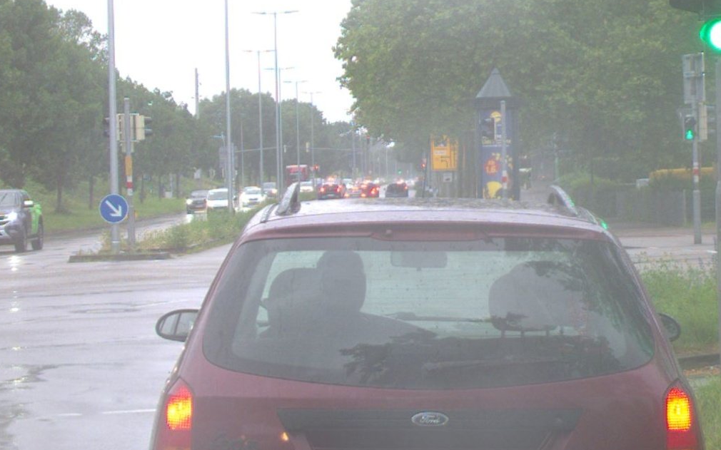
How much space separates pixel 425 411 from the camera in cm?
648

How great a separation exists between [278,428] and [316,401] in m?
0.12

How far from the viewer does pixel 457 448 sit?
21.1ft

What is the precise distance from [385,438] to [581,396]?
526 mm

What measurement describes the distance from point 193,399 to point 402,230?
0.71 m

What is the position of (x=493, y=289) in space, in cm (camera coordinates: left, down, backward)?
(-35, 17, -648)

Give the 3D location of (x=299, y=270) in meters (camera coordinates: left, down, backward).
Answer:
(0.16, 0.12, -6.43)

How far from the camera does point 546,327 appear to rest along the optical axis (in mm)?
6512

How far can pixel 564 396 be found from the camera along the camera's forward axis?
6459 mm

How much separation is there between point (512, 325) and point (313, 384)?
1.82 ft

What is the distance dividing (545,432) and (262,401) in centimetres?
75

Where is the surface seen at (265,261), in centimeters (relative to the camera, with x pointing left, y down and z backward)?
(25, 10, -653)

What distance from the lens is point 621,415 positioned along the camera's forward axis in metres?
6.48

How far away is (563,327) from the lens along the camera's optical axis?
6.51 metres

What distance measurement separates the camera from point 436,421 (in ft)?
21.1

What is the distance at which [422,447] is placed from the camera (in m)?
6.43

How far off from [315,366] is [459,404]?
393 millimetres

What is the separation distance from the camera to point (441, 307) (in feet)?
21.2
